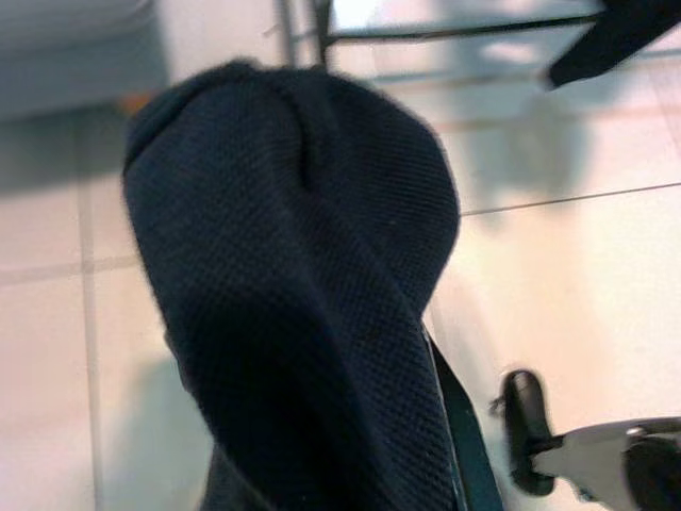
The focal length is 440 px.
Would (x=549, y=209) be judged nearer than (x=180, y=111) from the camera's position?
No

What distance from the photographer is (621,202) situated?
2.327 ft

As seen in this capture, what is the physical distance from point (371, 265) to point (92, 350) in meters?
0.617

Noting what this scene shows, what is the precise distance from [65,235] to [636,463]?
0.723 metres

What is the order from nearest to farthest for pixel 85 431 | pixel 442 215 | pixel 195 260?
pixel 195 260 → pixel 442 215 → pixel 85 431

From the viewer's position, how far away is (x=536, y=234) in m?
0.688

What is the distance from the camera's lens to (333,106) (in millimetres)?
80

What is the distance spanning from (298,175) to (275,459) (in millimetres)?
42

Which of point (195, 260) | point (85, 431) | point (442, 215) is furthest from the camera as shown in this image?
point (85, 431)

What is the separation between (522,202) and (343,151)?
0.690m

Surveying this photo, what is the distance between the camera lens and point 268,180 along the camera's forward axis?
0.199 feet

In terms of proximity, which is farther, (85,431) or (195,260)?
(85,431)

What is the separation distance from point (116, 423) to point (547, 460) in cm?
55.9

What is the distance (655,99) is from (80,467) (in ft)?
3.511

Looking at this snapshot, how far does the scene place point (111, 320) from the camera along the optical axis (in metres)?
0.580

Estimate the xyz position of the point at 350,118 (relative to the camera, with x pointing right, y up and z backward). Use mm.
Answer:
(2, 25, -81)

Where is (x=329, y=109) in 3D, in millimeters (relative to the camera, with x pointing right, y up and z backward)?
(-2, 26, -79)

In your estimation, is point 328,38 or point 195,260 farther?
point 328,38

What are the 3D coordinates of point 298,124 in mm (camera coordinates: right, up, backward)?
(-7, 21, -71)

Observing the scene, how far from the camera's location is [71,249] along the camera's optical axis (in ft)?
1.956

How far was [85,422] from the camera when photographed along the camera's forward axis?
554 millimetres

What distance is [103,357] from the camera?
1.870ft

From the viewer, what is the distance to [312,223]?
0.066 metres
